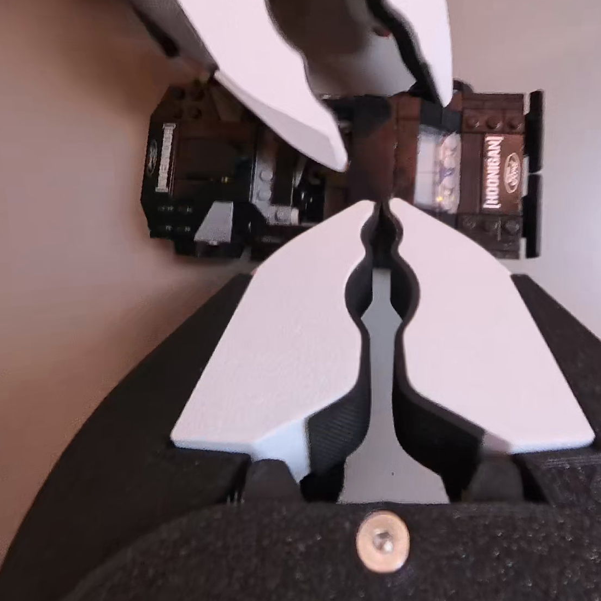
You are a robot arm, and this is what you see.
Depth estimate for the car seen at <477, 174>, please. Report lengths in mm. Leave out the unit.
=> 152
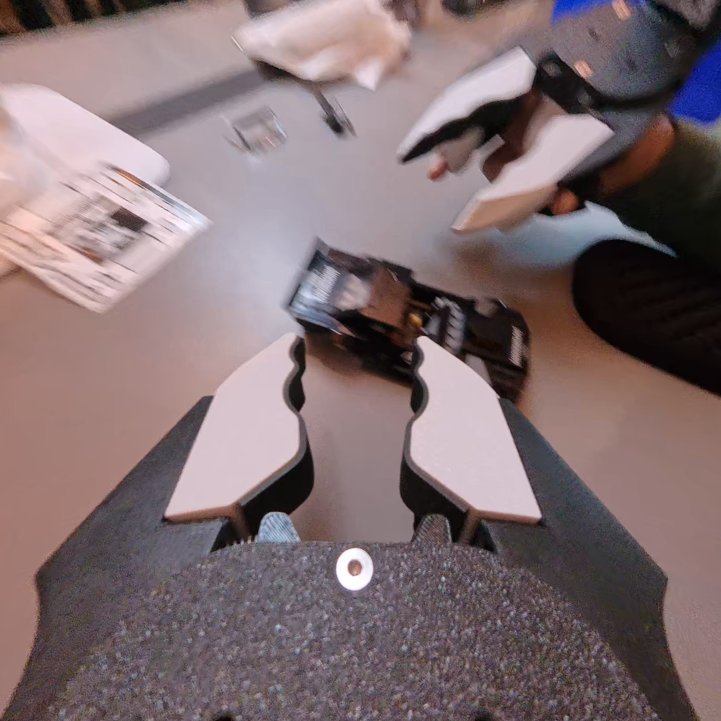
Depth estimate for the white bag seen at <323, 39>, please. Report lengths in mm. Leave out the unit.
=> 349
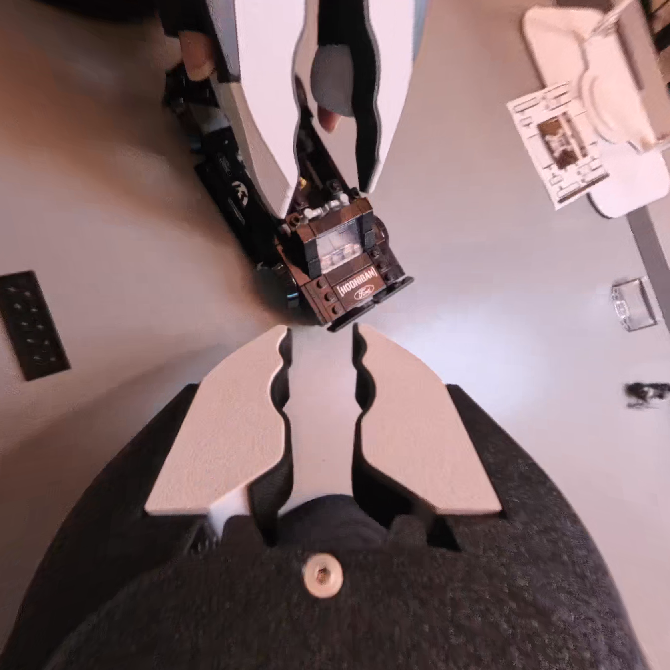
Depth estimate for the long black plate seen at <29, 325>, please. Report lengths in mm. Leave out the unit.
=> 140
